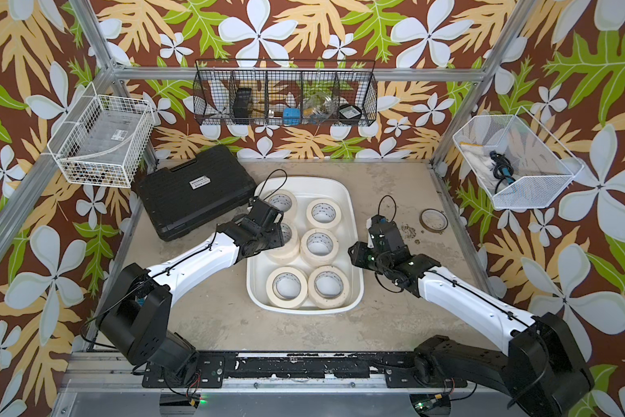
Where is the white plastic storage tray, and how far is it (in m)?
(316, 268), 0.866 m
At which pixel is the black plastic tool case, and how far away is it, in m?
(188, 194), 1.051 m
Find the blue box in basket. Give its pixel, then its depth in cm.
(292, 115), 96.9 cm
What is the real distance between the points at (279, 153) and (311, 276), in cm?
58.2
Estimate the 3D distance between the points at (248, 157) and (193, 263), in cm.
81.1
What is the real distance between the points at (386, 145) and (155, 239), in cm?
95.0
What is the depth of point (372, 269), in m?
0.751
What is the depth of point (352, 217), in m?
0.947
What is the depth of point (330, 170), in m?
1.214
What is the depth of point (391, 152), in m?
1.251
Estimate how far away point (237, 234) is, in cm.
63.0
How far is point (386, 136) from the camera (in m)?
1.202
